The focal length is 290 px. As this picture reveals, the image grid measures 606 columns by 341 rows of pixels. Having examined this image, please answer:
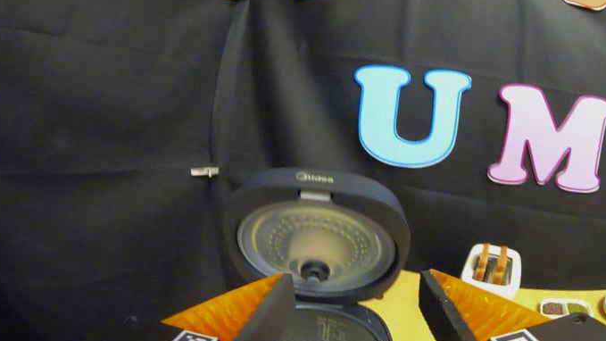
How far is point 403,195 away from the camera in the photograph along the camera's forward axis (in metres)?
0.74

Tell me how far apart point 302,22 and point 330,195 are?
79.2 centimetres

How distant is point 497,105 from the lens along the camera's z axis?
58.6 cm

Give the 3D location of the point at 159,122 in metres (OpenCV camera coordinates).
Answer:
(-0.453, -0.152, 0.794)

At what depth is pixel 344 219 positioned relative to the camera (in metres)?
0.30

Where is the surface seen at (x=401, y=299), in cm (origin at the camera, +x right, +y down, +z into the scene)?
(21.9, 36.3, 59.8)

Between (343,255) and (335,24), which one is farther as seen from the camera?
(335,24)

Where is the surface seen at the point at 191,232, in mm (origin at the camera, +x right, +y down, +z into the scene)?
(-397, 249, 928)

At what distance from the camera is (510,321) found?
7.3 centimetres

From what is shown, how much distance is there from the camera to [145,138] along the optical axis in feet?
2.50

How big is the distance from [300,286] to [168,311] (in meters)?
0.78

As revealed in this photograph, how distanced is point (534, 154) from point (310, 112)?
0.66m

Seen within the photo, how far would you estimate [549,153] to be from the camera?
1.739ft

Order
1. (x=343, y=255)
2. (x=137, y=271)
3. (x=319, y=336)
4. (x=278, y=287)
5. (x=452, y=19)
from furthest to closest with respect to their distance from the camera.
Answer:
(x=137, y=271)
(x=452, y=19)
(x=319, y=336)
(x=343, y=255)
(x=278, y=287)

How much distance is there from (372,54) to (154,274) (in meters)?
1.04

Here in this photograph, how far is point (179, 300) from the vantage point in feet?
2.88

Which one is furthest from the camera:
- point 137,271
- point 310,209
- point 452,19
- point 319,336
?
point 137,271

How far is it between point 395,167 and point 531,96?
436mm

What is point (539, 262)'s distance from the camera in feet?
1.88

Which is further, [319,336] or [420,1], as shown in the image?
[420,1]

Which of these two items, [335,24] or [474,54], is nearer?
[474,54]

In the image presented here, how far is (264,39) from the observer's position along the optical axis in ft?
2.87

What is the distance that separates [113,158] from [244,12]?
73.4 centimetres
